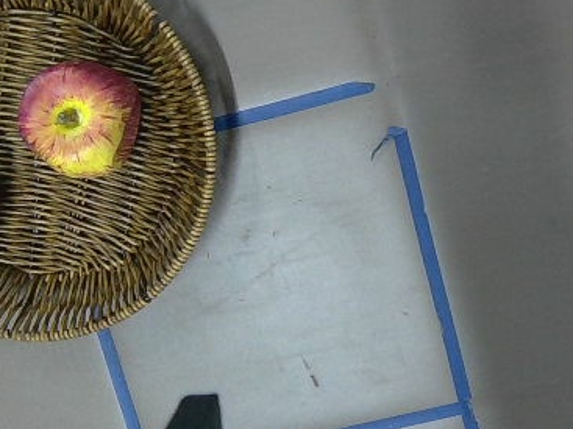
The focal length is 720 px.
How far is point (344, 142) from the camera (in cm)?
47.9
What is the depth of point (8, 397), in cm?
50.9
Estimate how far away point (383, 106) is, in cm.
47.5
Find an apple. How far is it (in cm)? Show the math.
Position in the image: (80, 108)
Opposite edges: (54, 167), (105, 66)
Span in the image = sqrt((105 - 54)**2 + (167 - 66)**2) = 113 px
Real span ~ 6.5 cm
Distance from the camera = focal length * real span / span in the image = 720 * 6.5 / 113 = 41.4 cm
